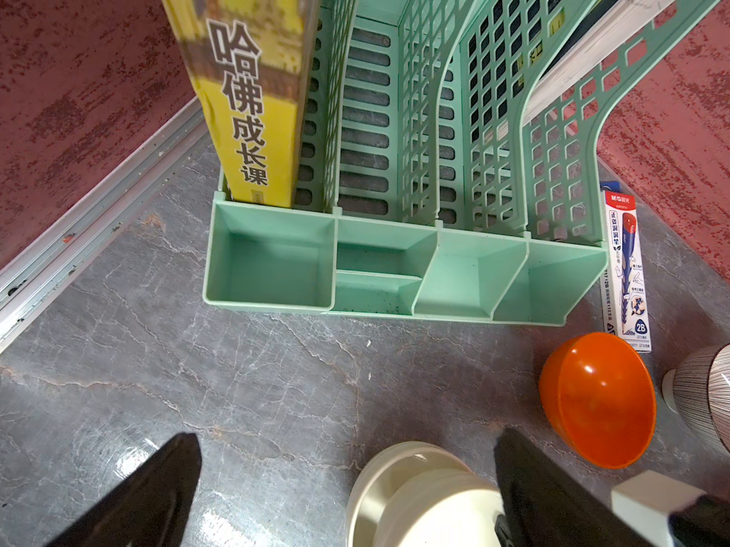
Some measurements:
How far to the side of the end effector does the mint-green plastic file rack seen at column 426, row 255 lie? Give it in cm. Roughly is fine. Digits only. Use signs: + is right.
6
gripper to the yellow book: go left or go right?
left
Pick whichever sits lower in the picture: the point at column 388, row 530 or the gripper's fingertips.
the point at column 388, row 530
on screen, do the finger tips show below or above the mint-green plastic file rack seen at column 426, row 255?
below
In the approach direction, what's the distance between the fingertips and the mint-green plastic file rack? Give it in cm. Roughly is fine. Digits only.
16
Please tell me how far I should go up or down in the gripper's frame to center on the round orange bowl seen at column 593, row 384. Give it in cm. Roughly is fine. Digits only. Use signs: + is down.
17
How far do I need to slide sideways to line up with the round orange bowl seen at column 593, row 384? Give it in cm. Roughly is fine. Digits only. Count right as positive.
27
